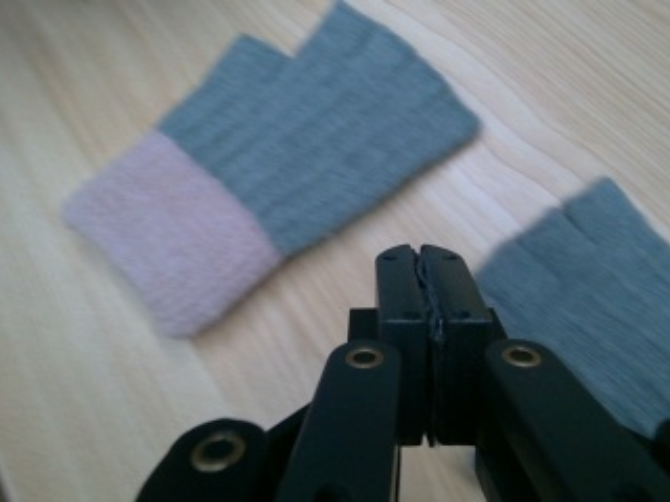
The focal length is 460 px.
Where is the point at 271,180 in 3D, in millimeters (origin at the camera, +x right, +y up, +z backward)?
(-27, 30, -197)

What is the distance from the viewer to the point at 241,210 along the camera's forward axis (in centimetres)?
19.6

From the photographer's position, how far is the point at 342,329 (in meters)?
0.174

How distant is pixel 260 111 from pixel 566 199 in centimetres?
13.8

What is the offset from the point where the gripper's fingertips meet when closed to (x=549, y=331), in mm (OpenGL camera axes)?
(59, -23, -49)

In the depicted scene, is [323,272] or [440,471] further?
[323,272]

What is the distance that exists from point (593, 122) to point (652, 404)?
0.380ft

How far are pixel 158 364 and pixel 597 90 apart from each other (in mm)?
216

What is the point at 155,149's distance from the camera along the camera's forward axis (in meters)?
0.212

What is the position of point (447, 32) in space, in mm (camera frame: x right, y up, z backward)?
(54, 104, -212)

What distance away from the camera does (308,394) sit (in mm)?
168

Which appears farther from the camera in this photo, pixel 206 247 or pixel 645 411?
pixel 206 247

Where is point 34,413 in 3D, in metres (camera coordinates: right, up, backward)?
(-0.113, -0.061, -0.182)

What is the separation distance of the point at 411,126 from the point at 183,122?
0.103 m

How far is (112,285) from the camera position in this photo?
0.639 feet

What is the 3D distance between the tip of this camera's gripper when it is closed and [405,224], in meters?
0.076

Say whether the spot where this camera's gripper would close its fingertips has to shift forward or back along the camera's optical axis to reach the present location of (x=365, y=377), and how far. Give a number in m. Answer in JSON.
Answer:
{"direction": "back", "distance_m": 0.047}

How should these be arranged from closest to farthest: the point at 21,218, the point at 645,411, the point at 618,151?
the point at 645,411
the point at 618,151
the point at 21,218

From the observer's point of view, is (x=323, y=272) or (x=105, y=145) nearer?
(x=323, y=272)

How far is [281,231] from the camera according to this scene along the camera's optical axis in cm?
18.9

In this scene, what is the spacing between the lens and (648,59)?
0.191 meters

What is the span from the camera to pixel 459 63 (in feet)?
0.673

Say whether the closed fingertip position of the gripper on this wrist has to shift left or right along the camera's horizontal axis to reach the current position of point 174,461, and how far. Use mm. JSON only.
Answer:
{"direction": "left", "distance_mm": 38}

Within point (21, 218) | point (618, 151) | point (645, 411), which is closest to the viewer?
point (645, 411)

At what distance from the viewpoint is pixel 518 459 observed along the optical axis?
5.6 centimetres

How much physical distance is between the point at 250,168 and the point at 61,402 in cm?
11.6

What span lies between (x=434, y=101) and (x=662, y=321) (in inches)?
4.98
